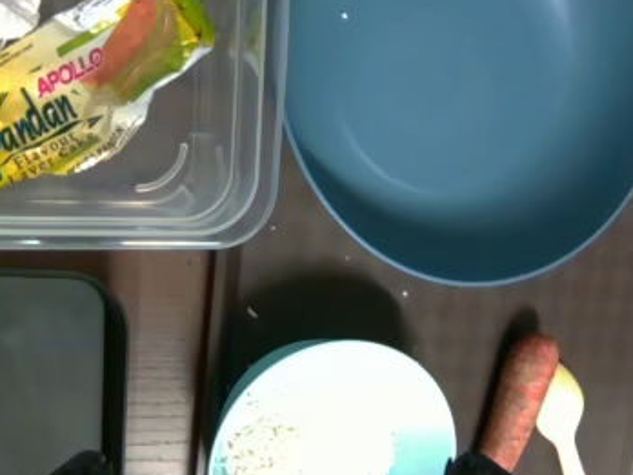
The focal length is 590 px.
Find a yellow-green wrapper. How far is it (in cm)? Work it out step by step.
Pixel: (44, 110)
Opposite edges: (36, 31), (118, 151)
Size in pixels = √((118 - 36)² + (151 - 31)²) = 145 px
Real size ≈ 5.7 cm
Distance = focal length · real size / size in pixels = 590 · 5.7 / 145 = 23.2 cm
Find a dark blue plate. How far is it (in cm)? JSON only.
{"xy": [481, 53], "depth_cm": 30.8}
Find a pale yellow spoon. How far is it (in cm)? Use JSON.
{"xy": [561, 410], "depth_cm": 34.6}
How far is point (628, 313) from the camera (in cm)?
35.9
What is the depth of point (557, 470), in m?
0.362
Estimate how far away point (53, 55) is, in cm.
24.3
